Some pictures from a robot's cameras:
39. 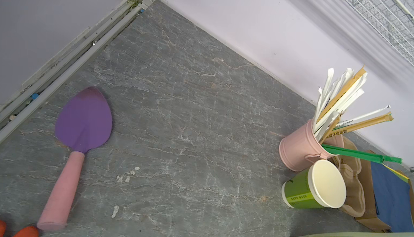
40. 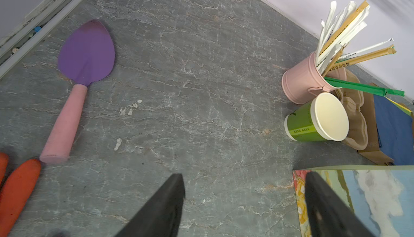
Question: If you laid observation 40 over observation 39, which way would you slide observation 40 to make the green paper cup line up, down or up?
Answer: down

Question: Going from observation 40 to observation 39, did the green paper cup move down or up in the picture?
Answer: down

